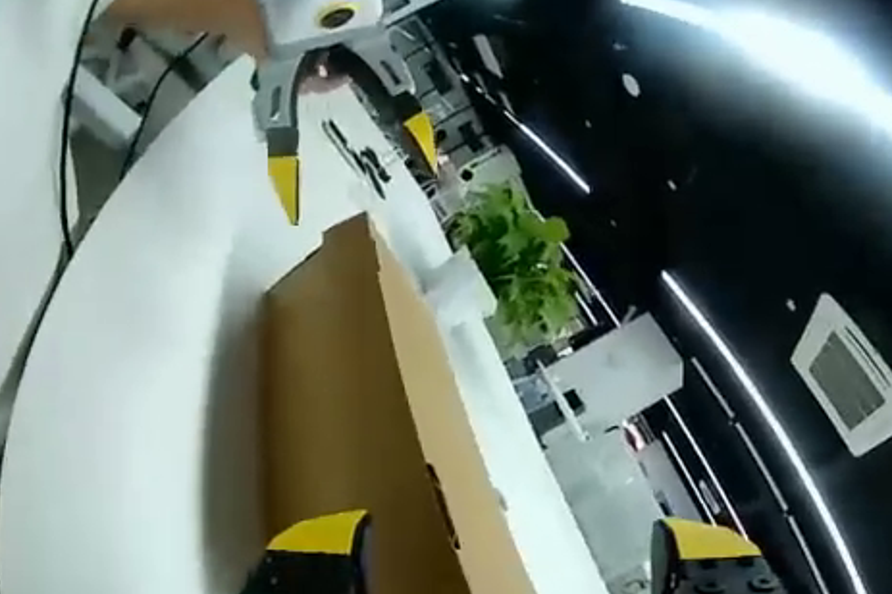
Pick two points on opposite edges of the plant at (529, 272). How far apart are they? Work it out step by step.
Actual size ≈ 36.2 cm
Opposite edges: (486, 189), (560, 331)
Size in pixels = √((560 − 486)² + (331 − 189)²) = 160 px
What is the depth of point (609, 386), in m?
5.614
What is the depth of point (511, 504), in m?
0.636
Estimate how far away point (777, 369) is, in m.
2.953
